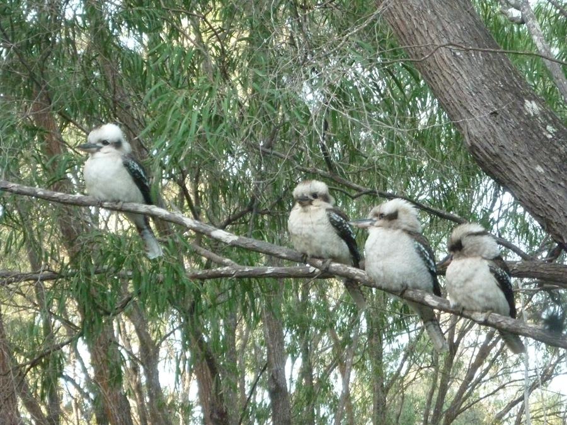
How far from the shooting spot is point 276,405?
5.61 metres

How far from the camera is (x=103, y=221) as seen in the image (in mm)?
5723

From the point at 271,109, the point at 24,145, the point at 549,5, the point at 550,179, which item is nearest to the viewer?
the point at 550,179

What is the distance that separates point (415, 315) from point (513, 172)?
8.36ft

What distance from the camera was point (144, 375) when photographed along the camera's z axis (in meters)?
7.12

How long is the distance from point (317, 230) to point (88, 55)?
1.84 metres

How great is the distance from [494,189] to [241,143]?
1.89 metres

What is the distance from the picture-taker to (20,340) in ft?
18.2

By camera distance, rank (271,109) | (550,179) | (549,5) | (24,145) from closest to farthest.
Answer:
(550,179)
(271,109)
(24,145)
(549,5)

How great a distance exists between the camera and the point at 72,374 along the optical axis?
5605mm

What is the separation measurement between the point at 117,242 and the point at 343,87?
134cm

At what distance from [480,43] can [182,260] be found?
6.53 ft

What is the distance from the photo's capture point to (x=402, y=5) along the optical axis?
3420 millimetres

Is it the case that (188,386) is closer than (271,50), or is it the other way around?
(271,50)

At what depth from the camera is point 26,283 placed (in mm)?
5680

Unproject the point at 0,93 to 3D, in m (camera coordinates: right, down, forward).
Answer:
(-1.63, -0.68, 5.08)

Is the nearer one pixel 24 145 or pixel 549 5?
pixel 24 145

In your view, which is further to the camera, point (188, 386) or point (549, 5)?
point (188, 386)

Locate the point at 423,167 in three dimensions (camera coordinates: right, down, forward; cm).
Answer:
(71, -23, 450)

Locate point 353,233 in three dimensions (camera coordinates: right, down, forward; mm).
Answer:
(329, 97, 4145)

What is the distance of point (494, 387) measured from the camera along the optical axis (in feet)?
24.5

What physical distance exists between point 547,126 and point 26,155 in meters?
2.33

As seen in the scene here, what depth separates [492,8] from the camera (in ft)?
16.1
